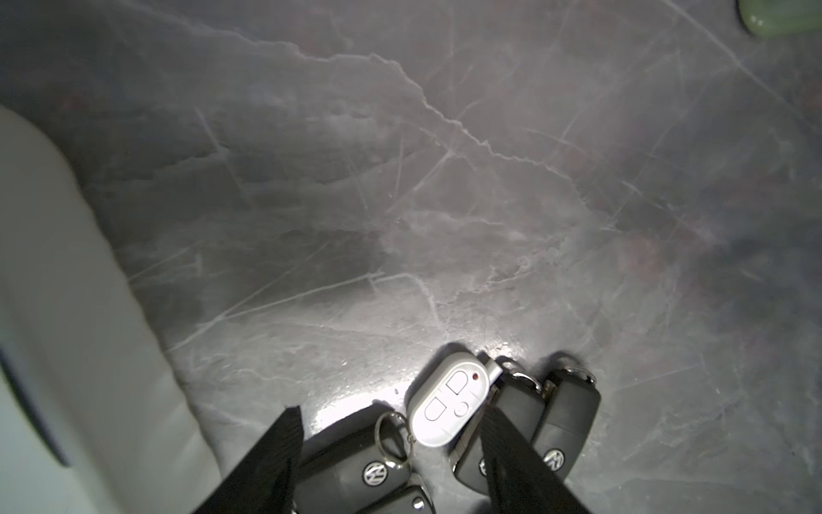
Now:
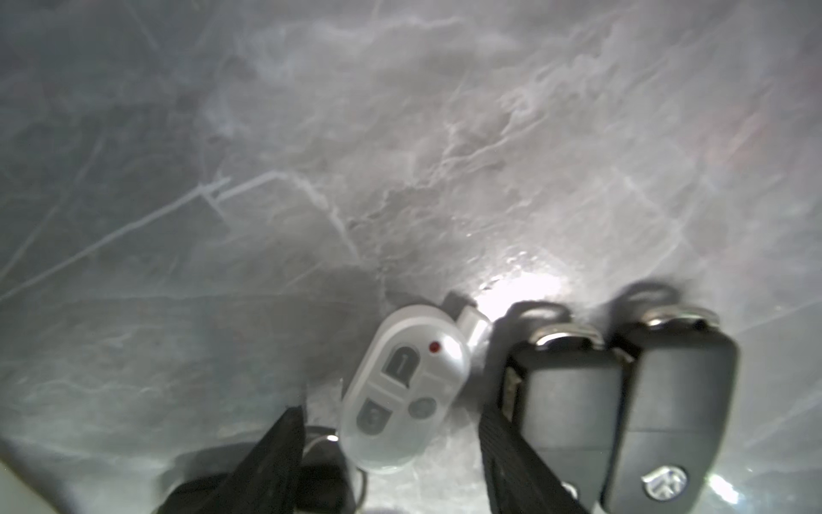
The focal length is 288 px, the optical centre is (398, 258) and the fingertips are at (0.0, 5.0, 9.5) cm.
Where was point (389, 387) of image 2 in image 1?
[447, 396]
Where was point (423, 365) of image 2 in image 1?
[468, 386]
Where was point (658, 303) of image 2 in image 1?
[572, 364]
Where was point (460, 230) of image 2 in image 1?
[490, 316]
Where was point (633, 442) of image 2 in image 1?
[546, 429]
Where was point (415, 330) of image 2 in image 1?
[466, 366]
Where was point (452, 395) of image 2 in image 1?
[478, 404]
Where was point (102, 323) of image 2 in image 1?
[289, 337]
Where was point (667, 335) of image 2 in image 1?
[573, 377]
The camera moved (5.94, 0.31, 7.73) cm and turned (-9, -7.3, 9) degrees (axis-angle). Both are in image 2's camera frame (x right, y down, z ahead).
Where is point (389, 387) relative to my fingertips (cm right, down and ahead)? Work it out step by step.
Match in image 1: (447, 396)
Lens distortion: small
With the camera's turn undone = (447, 396) rotated by (9, 7.3, -9) degrees = (499, 336)
Shift in x = 499 - 389 = 110 px
Pixels from centre = 499 - 398 = 101 px
Depth = (focal length × move right - pixels from centre × move ahead) / shift = (288 × 5.94 - 101 × 7.73) / 110 = (1710.72 - 780.73) / 110 = 929.99 / 110 = 8.5 cm
Right of the camera ≈ -0.2 cm
Down from the camera ≈ 3.6 cm
Offset = (right, down, depth) - fingertips = (-0.2, 3.6, 8.5) - (0.0, 5.0, 9.5) = (-0.2, -1.4, -1.0) cm
Between the fingers? no
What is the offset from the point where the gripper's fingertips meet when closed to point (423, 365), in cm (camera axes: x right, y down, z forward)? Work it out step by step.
Match in image 1: (468, 386)
Lens distortion: small
With the camera's turn undone = (468, 386) rotated by (9, 7.3, -9) degrees = (519, 324)
Shift in x = 519 - 423 = 96 px
Pixels from centre = 519 - 398 = 121 px
Depth = (focal length × move right - pixels from centre × move ahead) / shift = (288 × 5.94 - 121 × 7.73) / 96 = (1710.72 - 935.33) / 96 = 775.39 / 96 = 8.1 cm
Right of the camera ≈ 0.7 cm
Down from the camera ≈ 2.8 cm
Offset = (right, down, depth) - fingertips = (0.7, 2.8, 8.1) - (0.0, 5.0, 9.5) = (0.7, -2.2, -1.4) cm
Between the fingers? no
